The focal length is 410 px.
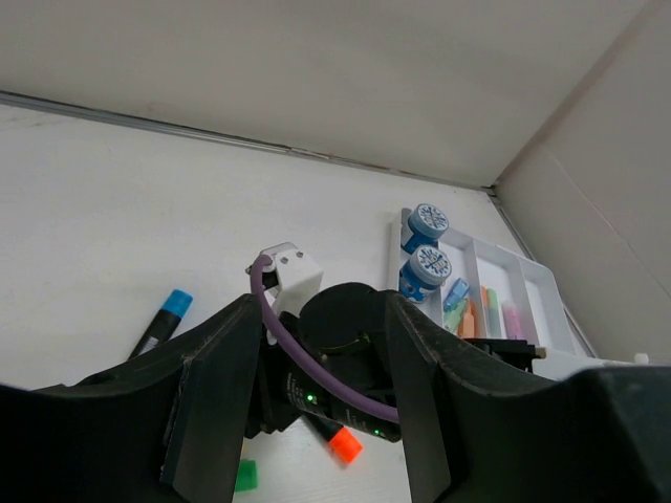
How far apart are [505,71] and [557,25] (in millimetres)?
106

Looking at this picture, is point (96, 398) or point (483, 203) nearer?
point (96, 398)

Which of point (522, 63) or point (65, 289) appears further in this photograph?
point (522, 63)

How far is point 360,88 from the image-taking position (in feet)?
2.37

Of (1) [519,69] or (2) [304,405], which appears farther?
(1) [519,69]

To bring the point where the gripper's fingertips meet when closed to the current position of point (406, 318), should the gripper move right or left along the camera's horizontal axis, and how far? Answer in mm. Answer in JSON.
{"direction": "right", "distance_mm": 25}

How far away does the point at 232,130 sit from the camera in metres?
0.72

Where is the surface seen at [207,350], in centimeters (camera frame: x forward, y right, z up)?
(9.2, -2.9, -2.1)

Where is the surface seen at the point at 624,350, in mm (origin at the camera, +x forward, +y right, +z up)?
(760, 536, -174)

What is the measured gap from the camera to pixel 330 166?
2.588 feet

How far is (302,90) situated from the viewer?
0.70m

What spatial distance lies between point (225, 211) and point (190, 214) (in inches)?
2.08

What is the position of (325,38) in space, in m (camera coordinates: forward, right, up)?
(0.636, -0.020, 0.342)

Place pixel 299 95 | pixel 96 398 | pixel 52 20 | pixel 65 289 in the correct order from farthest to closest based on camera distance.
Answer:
pixel 299 95
pixel 52 20
pixel 65 289
pixel 96 398

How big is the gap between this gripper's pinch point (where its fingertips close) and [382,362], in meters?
0.12

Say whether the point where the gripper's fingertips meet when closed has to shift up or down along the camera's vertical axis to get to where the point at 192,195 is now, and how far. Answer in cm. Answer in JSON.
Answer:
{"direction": "up", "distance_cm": 10.7}

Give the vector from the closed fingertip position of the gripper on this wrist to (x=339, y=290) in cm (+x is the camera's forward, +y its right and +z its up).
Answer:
(12.1, 0.6, -0.6)

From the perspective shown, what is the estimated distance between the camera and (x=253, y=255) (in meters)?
0.57

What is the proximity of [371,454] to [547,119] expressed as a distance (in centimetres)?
81.3

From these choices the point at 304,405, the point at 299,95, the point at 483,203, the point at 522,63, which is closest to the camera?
the point at 304,405

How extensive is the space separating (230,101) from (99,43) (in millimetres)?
195

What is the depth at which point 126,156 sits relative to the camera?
0.59 metres

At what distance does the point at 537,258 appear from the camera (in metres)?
0.94

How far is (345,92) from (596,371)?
29.55 inches

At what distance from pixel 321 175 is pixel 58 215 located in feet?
1.38

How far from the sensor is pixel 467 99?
801 mm

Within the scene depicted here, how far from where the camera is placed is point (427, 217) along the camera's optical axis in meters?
0.68
